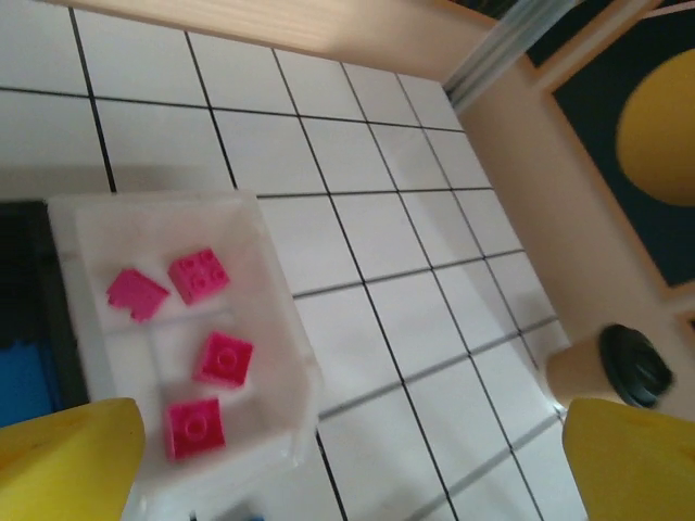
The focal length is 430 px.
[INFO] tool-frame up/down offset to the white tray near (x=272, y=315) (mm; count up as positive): -84
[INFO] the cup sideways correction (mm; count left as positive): -266
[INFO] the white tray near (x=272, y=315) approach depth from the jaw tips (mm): 169
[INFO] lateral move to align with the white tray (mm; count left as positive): 51
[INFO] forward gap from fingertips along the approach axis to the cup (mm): 260
